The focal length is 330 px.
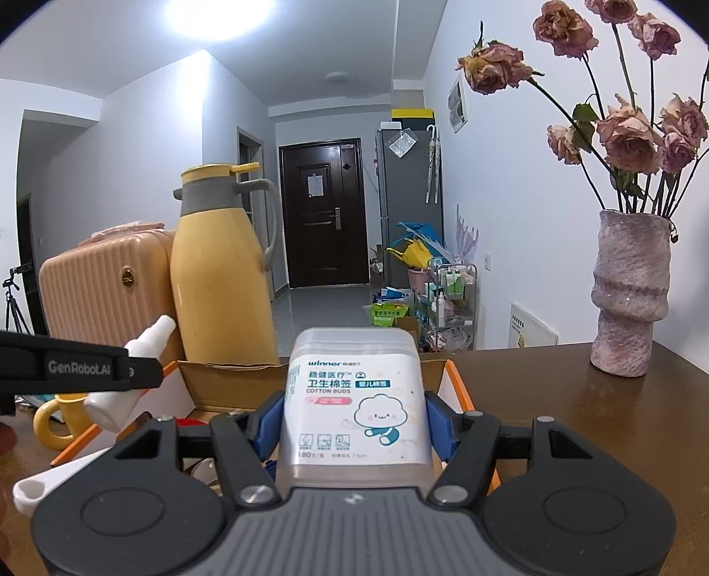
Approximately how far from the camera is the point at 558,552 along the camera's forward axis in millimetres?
35

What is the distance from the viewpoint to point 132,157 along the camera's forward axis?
2.277 m

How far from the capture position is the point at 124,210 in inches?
95.37

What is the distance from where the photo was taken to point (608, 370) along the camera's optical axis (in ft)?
1.279

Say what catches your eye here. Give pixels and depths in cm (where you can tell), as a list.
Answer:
- wooden table (554, 399): 36.0 cm
- clear cotton bud box (355, 399)
- spray bottle (114, 408): 14.4 cm

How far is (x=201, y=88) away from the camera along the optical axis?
2.104 m

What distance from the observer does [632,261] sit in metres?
0.325

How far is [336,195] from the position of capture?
441.5 cm

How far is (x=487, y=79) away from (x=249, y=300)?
0.389 meters

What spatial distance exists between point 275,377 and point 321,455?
0.271 meters

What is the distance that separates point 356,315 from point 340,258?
149.8 centimetres

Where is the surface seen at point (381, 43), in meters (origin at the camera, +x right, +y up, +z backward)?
(0.248, 2.660, -2.338)

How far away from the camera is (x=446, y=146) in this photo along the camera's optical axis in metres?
2.347

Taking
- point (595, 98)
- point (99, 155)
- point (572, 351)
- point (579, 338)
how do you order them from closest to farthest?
point (572, 351) < point (595, 98) < point (579, 338) < point (99, 155)

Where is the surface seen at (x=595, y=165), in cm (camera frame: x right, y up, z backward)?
(65.2, 41.9, -64.7)

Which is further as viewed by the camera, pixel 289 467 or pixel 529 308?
pixel 529 308

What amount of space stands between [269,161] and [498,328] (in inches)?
151.09

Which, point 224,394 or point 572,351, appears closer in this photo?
point 224,394
